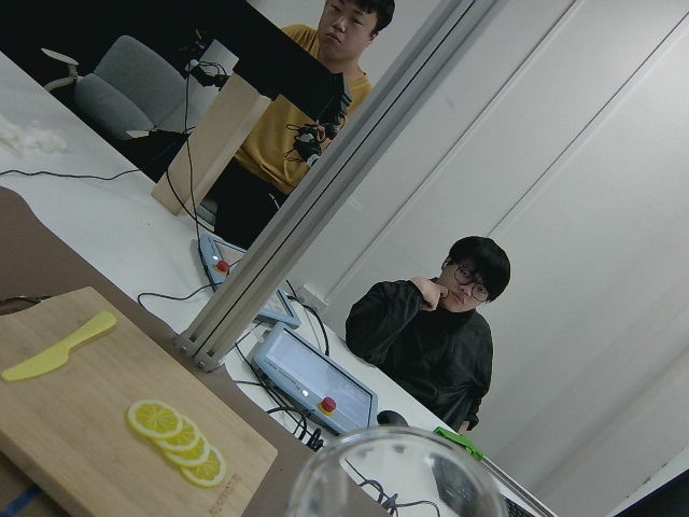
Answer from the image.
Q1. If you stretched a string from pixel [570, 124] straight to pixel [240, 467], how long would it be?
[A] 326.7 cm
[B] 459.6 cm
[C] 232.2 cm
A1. C

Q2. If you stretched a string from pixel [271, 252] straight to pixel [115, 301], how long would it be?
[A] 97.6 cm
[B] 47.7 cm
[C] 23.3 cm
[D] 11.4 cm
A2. C

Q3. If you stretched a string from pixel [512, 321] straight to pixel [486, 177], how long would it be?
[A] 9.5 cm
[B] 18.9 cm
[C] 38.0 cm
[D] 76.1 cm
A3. D

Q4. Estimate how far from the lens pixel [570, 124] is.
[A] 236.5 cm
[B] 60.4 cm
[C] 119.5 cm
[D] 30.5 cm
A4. A

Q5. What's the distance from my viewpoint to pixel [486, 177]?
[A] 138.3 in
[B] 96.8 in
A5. B

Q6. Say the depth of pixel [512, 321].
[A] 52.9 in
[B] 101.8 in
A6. B

